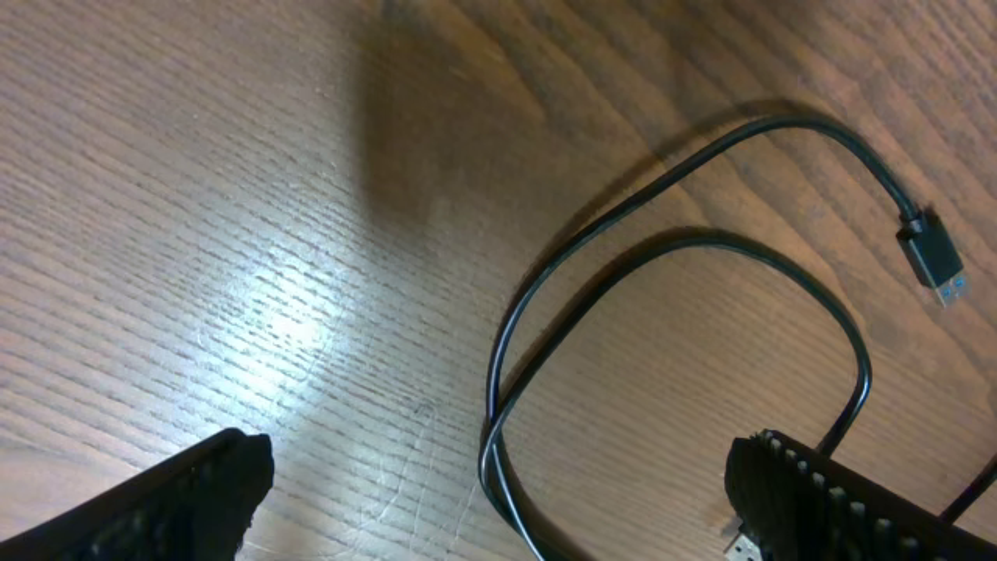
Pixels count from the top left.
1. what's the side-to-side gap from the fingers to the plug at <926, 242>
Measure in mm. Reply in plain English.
From here, 166 mm to the right.
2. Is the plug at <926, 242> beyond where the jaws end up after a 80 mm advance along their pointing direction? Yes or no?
Yes
